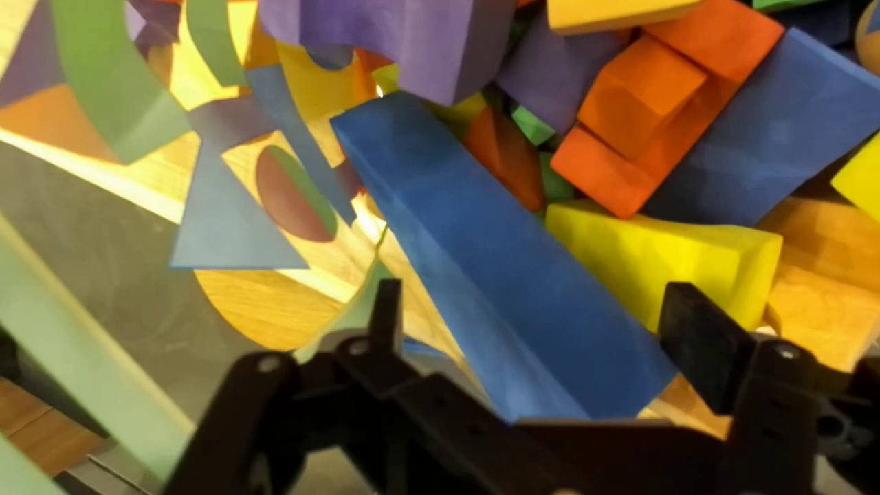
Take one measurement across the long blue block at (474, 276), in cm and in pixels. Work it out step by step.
Real size ≈ 5.0 cm
Endpoints: (438, 311), (535, 218)
Size in pixels = √((535 − 438)² + (311 − 218)²) = 134 px
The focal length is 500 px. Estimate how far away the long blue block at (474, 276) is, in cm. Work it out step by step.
Depth = focal length × real size ÷ size in pixels = 500 × 5.0 ÷ 134 = 18.7 cm
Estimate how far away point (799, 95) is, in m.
0.16
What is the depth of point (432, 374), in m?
0.10
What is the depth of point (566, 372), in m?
0.15
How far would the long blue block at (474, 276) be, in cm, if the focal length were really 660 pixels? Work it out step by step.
Depth = focal length × real size ÷ size in pixels = 660 × 5.0 ÷ 134 = 24.6 cm
